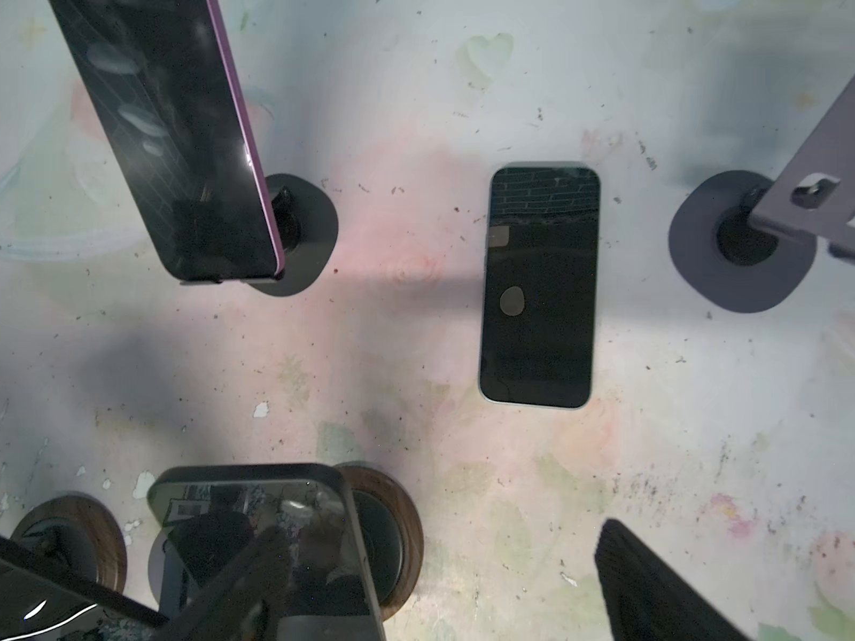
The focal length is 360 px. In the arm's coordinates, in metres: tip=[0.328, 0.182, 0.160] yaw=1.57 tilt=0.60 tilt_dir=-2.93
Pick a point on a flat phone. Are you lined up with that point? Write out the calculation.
Flat phone: at (539, 286)
Spot straight below the gripper: (464, 446)
Offset right in the picture ≈ 0.051 m
Offset up in the picture ≈ 0.097 m
Picture right, in the arm's axes = (cos(yaw), sin(yaw)) = (cos(1.57), sin(1.57)) = (0.001, 1.000)
Picture up, in the arm's axes = (-sin(yaw), cos(yaw)) = (-1.000, 0.001)
Move = offset right × picture right + offset up × picture up = 0.051 × (0.001, 1.000) + 0.097 × (-1.000, 0.001) = (-0.097, 0.051) m
Goal = tip + move = (0.328, 0.182) + (-0.097, 0.051) = (0.231, 0.233) m
Distance to move = √((-0.097)² + 0.051²) = 0.110 m
Lined up (within 0.02 m)? 0.110 ≥ 0.02, so no
